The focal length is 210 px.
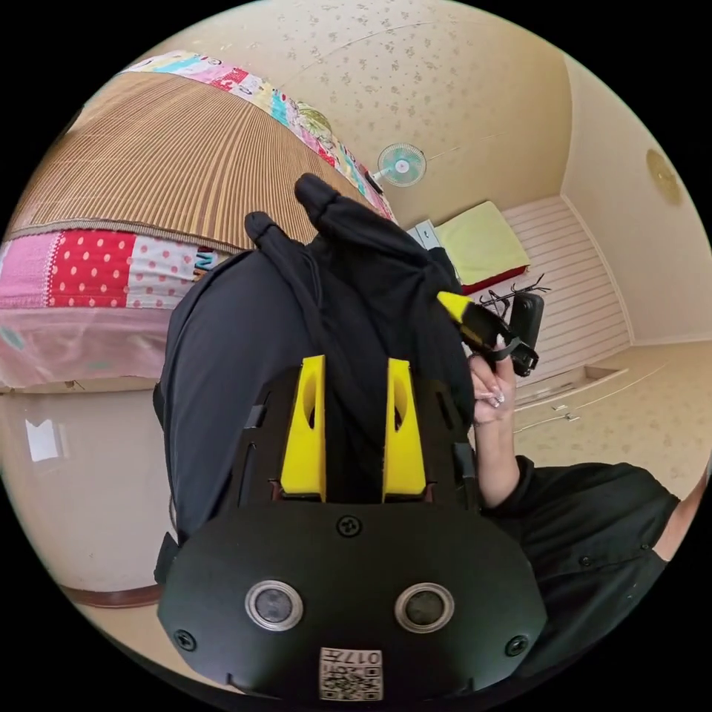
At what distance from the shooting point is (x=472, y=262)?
2.321 m

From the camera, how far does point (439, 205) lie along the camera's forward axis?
2149mm

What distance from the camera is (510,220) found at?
2160 mm

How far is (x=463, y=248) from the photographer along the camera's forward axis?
7.682ft

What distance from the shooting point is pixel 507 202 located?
2.018 meters

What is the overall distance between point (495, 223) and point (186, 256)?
127.01 inches

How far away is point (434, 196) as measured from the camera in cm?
199.5

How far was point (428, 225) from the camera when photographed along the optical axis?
2377mm

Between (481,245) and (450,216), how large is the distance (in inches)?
24.83

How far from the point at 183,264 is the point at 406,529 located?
41.5 centimetres

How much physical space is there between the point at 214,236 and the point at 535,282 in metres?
3.351

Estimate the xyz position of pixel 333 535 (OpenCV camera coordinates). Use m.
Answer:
(-0.007, 0.044, 0.043)

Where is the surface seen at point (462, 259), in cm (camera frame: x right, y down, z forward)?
(134.6, -138.3, 238.1)

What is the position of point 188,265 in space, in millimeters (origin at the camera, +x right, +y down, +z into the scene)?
(-284, -162, 250)

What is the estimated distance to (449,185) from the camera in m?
1.816

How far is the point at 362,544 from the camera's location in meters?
0.042

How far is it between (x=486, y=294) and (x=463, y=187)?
1457 mm
